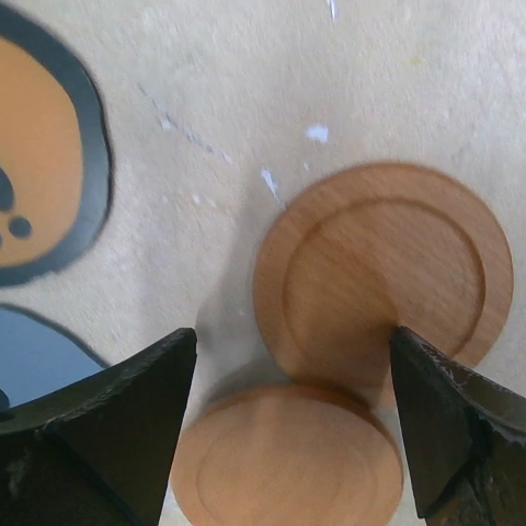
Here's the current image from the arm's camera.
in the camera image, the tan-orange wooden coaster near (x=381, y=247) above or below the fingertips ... above
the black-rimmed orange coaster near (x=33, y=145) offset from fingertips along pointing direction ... 1.5 inches
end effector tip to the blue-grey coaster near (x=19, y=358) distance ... 4.0 inches
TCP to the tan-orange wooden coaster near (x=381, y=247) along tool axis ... 0.8 inches
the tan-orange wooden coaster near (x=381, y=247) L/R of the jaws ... right
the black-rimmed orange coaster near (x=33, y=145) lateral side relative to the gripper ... left
